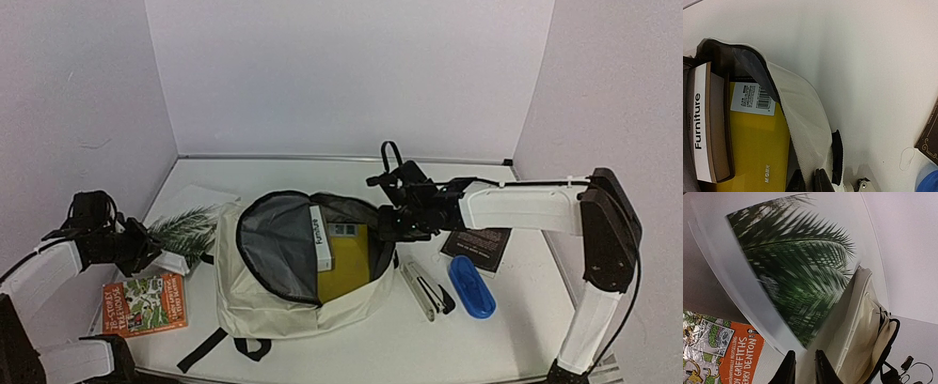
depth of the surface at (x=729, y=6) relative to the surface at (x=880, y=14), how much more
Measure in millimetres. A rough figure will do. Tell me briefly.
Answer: Something like 70 millimeters.
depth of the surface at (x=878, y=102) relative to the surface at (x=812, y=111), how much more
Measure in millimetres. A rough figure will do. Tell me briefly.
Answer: Something like 29 millimeters.
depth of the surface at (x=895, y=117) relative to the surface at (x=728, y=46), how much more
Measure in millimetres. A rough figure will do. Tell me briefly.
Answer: Something like 29 millimeters.
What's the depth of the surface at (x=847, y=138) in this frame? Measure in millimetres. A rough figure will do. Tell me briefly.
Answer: The camera is 193 millimeters from the surface at (x=847, y=138).
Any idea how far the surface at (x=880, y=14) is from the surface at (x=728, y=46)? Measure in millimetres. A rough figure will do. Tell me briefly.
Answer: Estimated: 257 millimeters.
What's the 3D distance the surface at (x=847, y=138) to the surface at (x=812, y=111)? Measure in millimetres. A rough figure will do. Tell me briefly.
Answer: It's about 66 millimeters.
